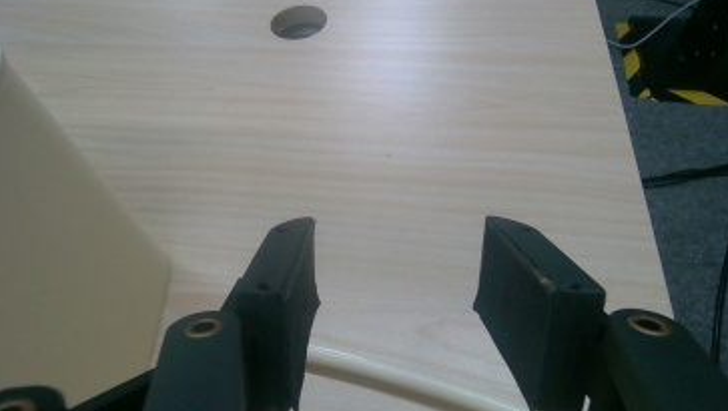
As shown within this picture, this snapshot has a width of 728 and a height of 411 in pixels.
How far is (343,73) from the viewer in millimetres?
343

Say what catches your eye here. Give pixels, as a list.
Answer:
- ring [416, 389]

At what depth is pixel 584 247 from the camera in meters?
0.25

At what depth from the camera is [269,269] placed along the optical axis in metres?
0.08

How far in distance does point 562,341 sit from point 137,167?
1.003 feet

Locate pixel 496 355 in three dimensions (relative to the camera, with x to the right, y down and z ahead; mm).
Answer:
(66, 76, 217)

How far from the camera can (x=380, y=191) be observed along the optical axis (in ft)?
0.91

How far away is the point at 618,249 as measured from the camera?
0.24 meters

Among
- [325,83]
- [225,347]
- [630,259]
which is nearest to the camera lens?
[225,347]

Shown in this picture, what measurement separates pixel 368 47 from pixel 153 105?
176mm

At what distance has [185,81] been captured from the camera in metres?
0.35

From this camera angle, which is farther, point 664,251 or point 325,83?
point 664,251

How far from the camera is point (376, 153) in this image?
0.969ft

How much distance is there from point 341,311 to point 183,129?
0.19 m

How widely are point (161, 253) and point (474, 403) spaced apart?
0.613 feet

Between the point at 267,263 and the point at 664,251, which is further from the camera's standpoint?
the point at 664,251

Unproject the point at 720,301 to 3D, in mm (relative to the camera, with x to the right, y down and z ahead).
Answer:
(696, 188, 847)

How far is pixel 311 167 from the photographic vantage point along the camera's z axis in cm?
29.2
